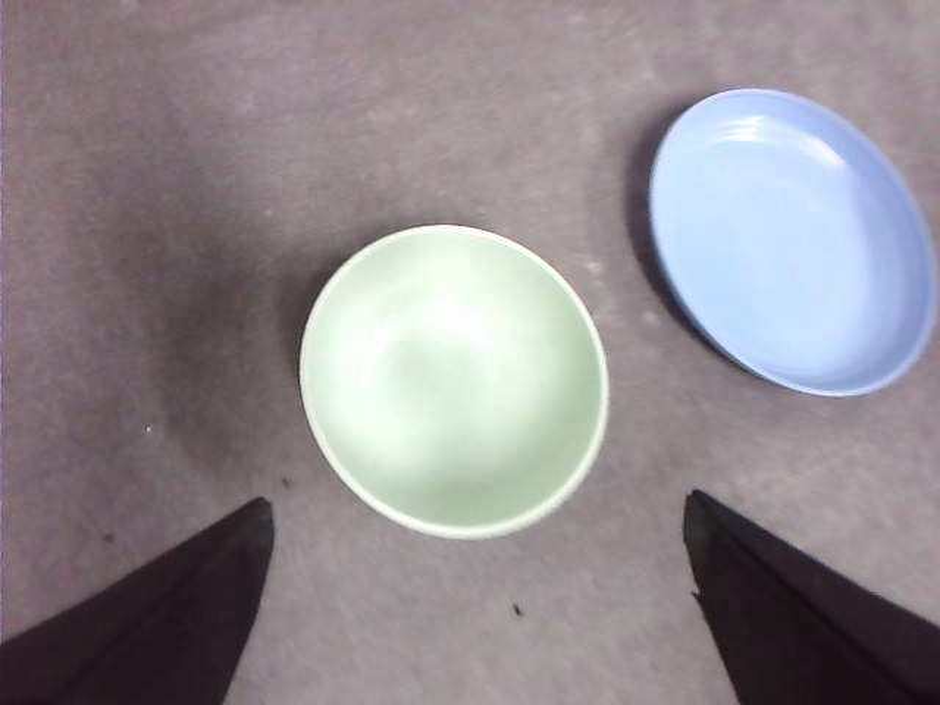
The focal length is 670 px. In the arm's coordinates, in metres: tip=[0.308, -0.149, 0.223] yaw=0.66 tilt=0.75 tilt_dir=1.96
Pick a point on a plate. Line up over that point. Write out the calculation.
Plate: pixel (793, 241)
Going straight down, the gripper lands at: (378, 567)
Gap right in the image ≈ 0.253 m
Gap up in the image ≈ 0.200 m
Image right, in the arm's axes = (cos(yaw), sin(yaw)) = (cos(0.66), sin(0.66)) = (0.790, 0.613)
Image up, in the arm's axes = (-sin(yaw), cos(yaw)) = (-0.613, 0.790)
Move = gap right × image right + gap up × image up = 0.253 × (0.790, 0.613) + 0.200 × (-0.613, 0.790) = (0.077, 0.313) m
Goal = tip + move = (0.308, -0.149) + (0.077, 0.313) = (0.385, 0.164) m
Length of the move = √(0.077² + 0.313²) = 0.322 m
Lined up before the move (within 0.02 m)? 0.322 ≥ 0.02, so no
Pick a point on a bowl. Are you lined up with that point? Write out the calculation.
Bowl: pixel (454, 378)
Going straight down, the gripper lands at: (378, 567)
Gap right in the image ≈ 0.031 m
Gap up in the image ≈ 0.089 m
Image right, in the arm's axes = (cos(yaw), sin(yaw)) = (cos(0.66), sin(0.66)) = (0.790, 0.613)
Image up, in the arm's axes = (-sin(yaw), cos(yaw)) = (-0.613, 0.790)
Move = gap right × image right + gap up × image up = 0.031 × (0.790, 0.613) + 0.089 × (-0.613, 0.790) = (-0.030, 0.089) m
Goal = tip + move = (0.308, -0.149) + (-0.030, 0.089) = (0.278, -0.060) m
Length of the move = √((-0.030)² + 0.089²) = 0.094 m
Lined up (within 0.02 m)? 0.094 ≥ 0.02, so no
